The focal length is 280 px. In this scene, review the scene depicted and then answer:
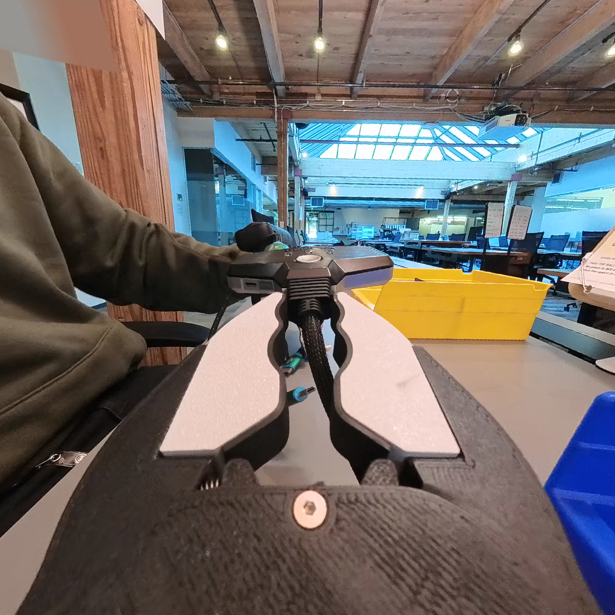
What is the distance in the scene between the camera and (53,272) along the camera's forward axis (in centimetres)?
30.0

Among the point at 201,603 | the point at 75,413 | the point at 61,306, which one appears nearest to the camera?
the point at 201,603

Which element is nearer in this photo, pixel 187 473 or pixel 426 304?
pixel 187 473

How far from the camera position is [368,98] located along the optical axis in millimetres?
4825

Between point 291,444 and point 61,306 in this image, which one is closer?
point 291,444

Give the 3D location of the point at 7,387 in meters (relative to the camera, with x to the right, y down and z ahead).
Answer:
(-0.225, 0.060, 0.212)

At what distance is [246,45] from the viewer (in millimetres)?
3938

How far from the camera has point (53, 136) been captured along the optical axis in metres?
2.763

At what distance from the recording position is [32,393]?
0.730ft

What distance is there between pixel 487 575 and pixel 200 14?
504.9cm

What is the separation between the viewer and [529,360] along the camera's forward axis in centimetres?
40.7

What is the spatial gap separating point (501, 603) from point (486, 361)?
430 millimetres

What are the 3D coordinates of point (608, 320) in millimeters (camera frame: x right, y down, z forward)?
(2290, 105, 2098)

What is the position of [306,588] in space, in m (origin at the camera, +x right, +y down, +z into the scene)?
(0.000, 0.042, 0.040)

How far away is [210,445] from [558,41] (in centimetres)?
591.1

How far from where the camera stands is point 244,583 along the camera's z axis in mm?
41

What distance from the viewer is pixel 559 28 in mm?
3544

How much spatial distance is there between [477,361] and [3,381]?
1.683 feet

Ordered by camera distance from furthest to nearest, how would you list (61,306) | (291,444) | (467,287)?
(467,287)
(61,306)
(291,444)

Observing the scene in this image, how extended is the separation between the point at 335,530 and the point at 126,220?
0.485 meters

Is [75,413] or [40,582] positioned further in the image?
[75,413]

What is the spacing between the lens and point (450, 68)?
3914 mm

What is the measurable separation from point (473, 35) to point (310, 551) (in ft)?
16.609
